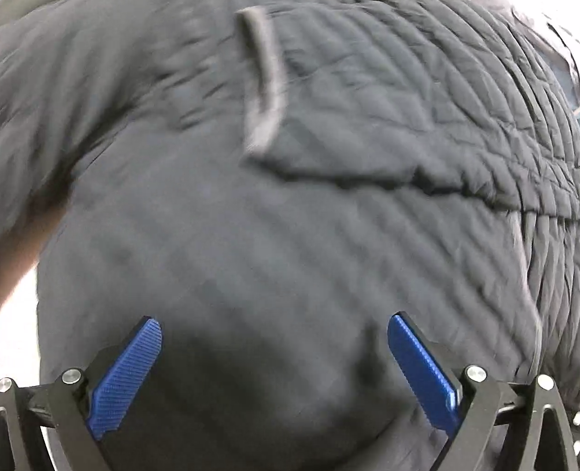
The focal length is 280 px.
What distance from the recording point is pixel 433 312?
0.542 ft

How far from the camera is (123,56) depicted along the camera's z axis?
130mm

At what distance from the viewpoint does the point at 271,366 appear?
13.5cm

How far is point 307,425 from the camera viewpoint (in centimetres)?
12.8

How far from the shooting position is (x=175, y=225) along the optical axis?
0.468 ft

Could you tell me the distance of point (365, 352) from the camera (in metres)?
0.148

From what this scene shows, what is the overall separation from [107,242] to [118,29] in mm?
137

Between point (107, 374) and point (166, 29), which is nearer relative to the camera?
point (107, 374)

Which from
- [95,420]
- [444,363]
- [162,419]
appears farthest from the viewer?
[162,419]

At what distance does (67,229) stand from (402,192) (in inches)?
8.63

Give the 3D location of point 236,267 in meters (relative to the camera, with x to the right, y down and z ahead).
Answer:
(-0.028, 0.017, 0.146)

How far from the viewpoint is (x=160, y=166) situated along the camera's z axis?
14.7 cm

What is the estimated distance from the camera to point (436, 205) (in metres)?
0.186

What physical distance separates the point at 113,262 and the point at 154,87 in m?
0.115

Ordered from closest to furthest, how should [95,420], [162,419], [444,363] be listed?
[95,420]
[444,363]
[162,419]

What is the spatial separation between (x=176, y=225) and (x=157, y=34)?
13.0cm

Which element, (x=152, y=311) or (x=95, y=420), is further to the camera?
(x=152, y=311)

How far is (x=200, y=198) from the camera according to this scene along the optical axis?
14.9 centimetres

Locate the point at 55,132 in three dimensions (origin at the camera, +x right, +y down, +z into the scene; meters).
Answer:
(-0.148, -0.065, 0.125)

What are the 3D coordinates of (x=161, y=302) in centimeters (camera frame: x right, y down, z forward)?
(-6.5, 3.4, 13.1)

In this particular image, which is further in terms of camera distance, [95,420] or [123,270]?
[123,270]

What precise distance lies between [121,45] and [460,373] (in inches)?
9.30

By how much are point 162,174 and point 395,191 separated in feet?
0.484
